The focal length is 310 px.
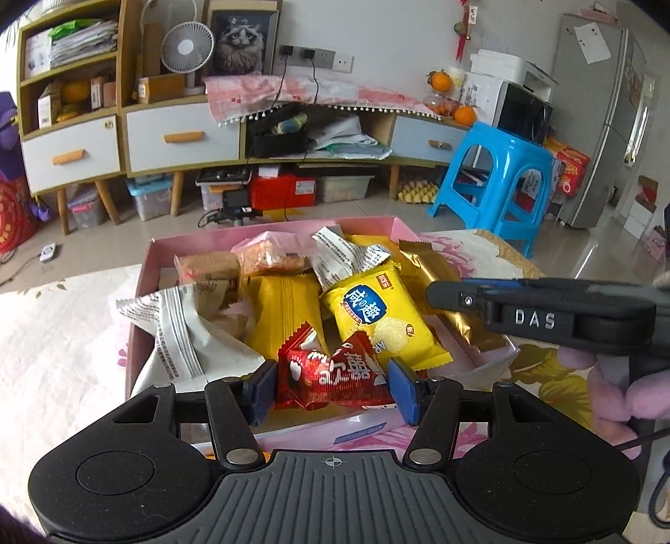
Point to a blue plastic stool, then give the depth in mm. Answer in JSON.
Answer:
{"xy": [494, 180], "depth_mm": 922}

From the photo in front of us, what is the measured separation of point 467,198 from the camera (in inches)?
50.56

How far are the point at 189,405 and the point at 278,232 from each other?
0.493 feet

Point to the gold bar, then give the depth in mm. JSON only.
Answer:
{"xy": [422, 259], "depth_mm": 217}

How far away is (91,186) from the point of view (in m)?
0.791

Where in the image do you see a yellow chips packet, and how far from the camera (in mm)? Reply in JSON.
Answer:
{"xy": [377, 318], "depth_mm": 197}

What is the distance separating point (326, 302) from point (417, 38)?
143.3 centimetres

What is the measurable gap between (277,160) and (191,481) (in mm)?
1037

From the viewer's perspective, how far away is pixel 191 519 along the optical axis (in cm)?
3.9

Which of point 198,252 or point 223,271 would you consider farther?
point 198,252

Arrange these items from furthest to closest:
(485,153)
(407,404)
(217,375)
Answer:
1. (485,153)
2. (217,375)
3. (407,404)

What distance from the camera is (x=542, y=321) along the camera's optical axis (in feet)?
0.337

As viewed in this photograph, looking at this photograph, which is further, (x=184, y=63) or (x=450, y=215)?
(x=450, y=215)

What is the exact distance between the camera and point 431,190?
1360 millimetres

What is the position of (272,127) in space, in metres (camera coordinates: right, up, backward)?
(-0.196, 0.506, -0.868)

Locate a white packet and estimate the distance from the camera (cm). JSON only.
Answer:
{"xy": [184, 334], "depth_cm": 14.3}

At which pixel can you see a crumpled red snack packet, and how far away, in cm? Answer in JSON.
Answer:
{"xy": [331, 376], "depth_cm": 13.0}

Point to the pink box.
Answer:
(142,293)

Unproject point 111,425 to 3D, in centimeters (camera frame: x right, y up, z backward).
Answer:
(-5.8, -3.5, -6.0)

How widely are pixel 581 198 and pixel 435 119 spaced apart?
46.58 inches

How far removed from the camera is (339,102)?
91.1 cm

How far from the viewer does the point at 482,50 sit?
1.037m

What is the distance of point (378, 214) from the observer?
1.171 m
